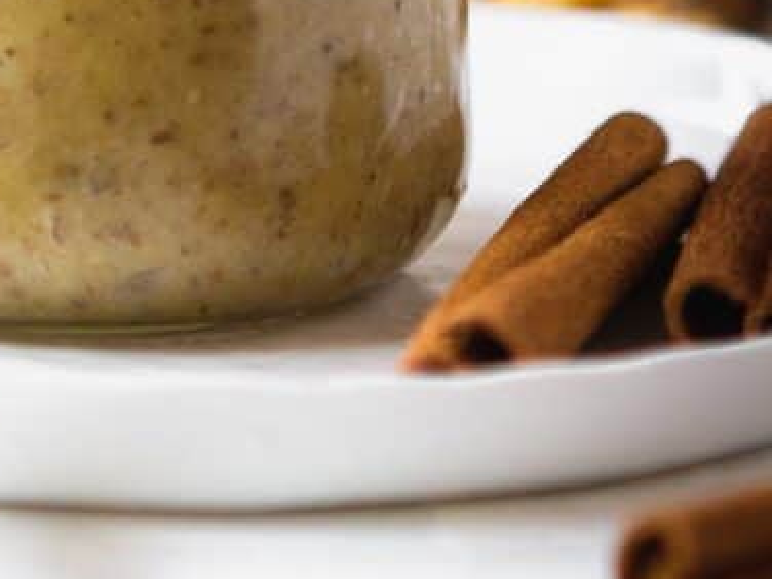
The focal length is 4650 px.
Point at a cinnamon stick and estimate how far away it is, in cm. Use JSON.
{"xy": [573, 278], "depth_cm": 38.1}
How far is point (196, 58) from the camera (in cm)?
38.2
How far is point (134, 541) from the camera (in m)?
0.361
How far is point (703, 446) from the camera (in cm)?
36.8
